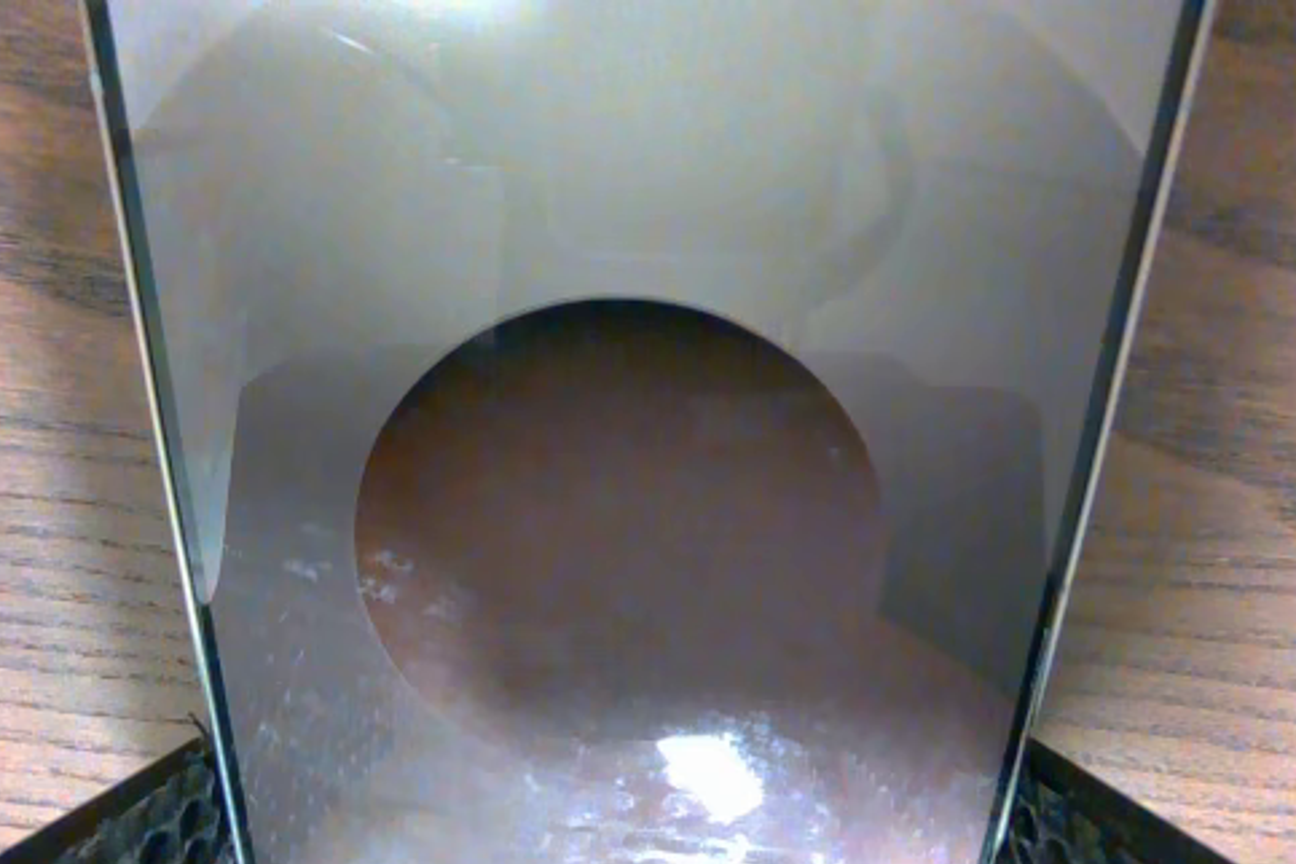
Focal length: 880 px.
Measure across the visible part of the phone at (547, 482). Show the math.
Real size: about 8.5 cm
Edge pixels: (167, 482), (1090, 482)
Apparent size = 1090 - 167 = 923 px
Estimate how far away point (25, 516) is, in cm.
8.4
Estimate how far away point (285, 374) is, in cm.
7.5
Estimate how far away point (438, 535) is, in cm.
8.0
